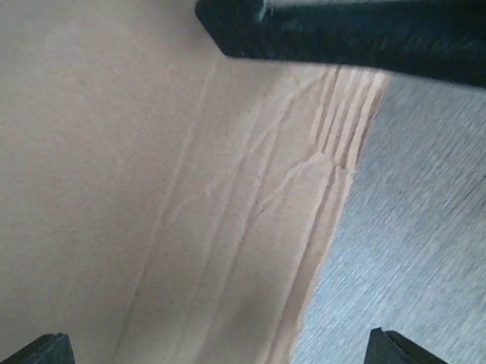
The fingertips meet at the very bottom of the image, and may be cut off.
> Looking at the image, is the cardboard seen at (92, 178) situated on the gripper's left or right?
Left
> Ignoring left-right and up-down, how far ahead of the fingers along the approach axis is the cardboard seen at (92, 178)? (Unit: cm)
3.3 centimetres
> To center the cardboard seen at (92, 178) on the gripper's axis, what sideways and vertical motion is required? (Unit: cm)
3.4 centimetres to the left; 3.1 centimetres up
